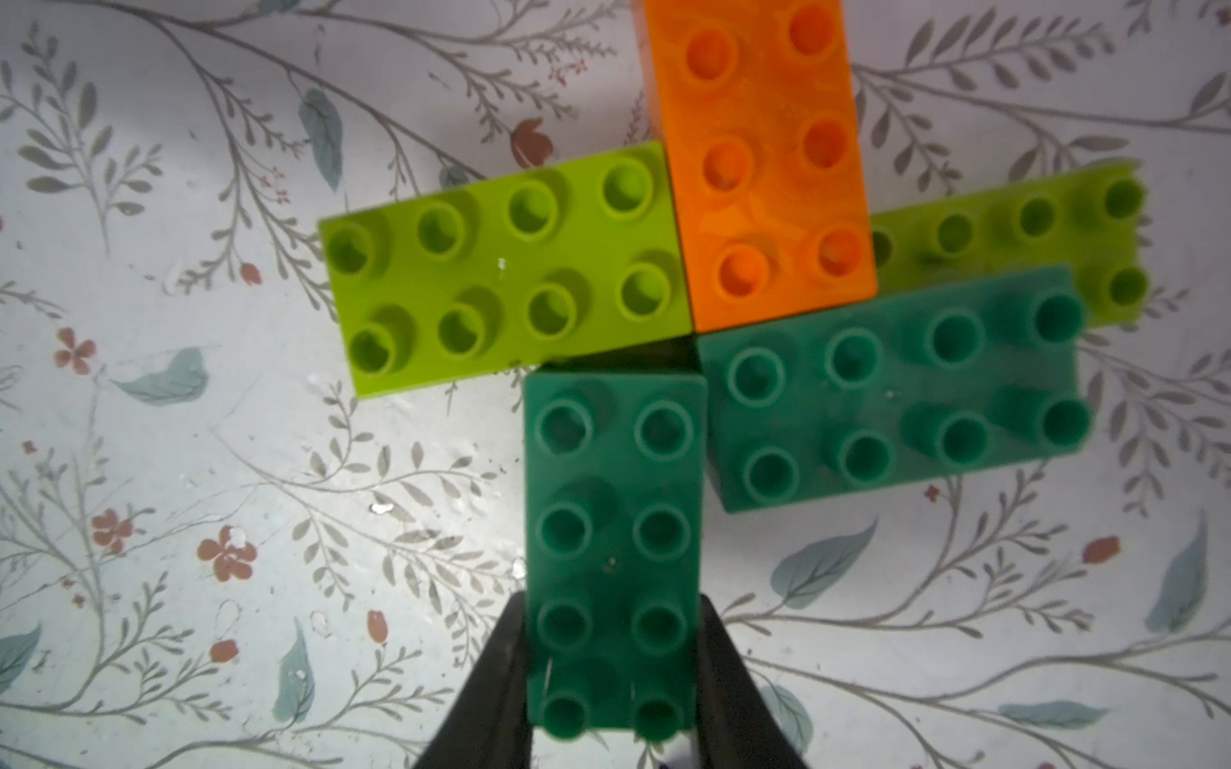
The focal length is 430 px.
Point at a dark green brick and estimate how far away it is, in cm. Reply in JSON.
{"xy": [611, 506], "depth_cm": 7.6}
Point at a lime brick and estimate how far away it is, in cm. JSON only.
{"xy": [506, 266], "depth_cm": 7.9}
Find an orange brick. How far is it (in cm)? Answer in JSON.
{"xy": [766, 166], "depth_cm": 7.4}
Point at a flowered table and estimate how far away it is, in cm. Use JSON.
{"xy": [167, 466], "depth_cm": 12.5}
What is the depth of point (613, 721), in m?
0.077
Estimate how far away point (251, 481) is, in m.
0.125
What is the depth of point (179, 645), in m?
0.132
